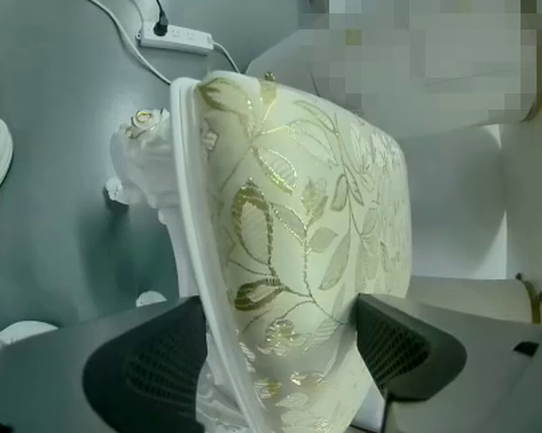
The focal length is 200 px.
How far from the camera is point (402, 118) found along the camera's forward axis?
0.37 meters

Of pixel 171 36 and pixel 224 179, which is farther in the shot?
pixel 171 36

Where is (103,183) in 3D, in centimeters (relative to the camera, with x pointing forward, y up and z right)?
(32.7, 5.4, -31.9)

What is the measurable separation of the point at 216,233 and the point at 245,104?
0.04m

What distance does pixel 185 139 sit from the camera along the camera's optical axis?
6.6 centimetres

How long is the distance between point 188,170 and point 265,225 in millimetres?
33

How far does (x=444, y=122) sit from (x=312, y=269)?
50.6cm

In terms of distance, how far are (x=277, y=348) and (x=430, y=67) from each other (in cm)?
49.7

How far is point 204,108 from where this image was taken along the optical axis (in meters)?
0.06

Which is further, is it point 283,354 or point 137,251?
point 137,251

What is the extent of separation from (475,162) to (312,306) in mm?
847

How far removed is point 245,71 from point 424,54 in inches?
19.56

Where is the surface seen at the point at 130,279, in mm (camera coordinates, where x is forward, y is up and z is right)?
(357, -128, -275)

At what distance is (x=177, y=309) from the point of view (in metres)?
0.07

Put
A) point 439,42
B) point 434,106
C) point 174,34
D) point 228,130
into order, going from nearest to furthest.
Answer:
point 228,130, point 439,42, point 434,106, point 174,34

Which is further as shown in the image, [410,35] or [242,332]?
[410,35]

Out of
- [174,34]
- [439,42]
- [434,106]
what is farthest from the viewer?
[174,34]

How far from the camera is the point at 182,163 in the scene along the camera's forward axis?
66 millimetres

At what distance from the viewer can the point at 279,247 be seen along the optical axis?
6.9 cm

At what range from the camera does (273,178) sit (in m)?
0.07

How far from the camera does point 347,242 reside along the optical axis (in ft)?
0.30

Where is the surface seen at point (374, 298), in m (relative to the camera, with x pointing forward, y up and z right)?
(0.081, -0.038, 0.045)

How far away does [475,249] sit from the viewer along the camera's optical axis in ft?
1.76
